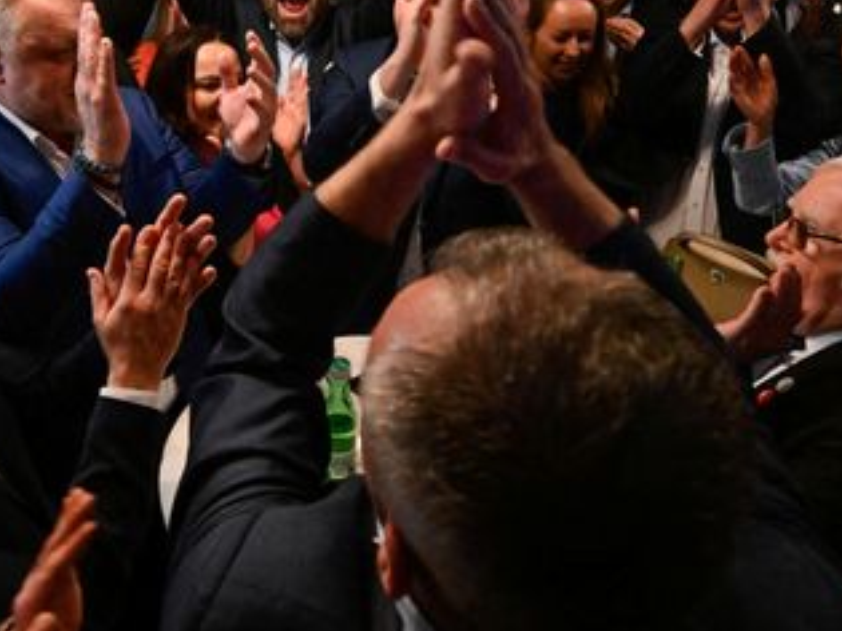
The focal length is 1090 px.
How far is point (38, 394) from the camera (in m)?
1.371
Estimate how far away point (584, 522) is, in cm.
64.9
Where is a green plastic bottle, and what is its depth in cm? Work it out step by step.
Pixel: (340, 421)
Edge pixels: (338, 359), (343, 479)
Apparent size = √((343 - 338)² + (479 - 359)²) = 120 px
Real size ≈ 16.0 cm
Depth = focal length × real size / apparent size = 1090 × 16.0 / 120 = 145.3 cm
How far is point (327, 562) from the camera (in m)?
0.798
